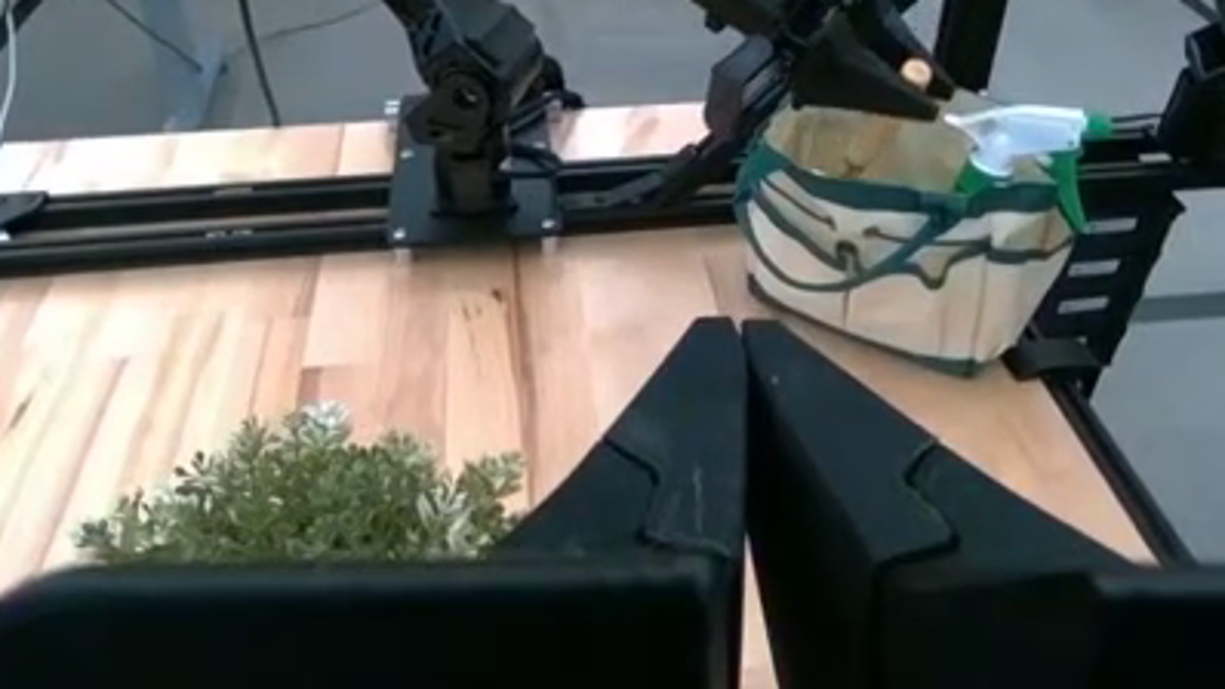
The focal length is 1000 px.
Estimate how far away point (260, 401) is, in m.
0.616
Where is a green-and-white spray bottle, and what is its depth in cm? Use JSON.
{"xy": [1017, 130], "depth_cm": 59.9}
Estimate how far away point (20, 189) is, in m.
0.782
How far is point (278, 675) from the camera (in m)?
0.036
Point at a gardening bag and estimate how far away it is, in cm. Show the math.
Position in the image: (906, 262)
Edges: (742, 167), (1047, 289)
Span in the image = √((1047 - 742)² + (289 - 167)²) = 328 px
Real span ≈ 20.2 cm
Depth = focal length × real span / span in the image = 1000 × 20.2 / 328 = 61.6 cm
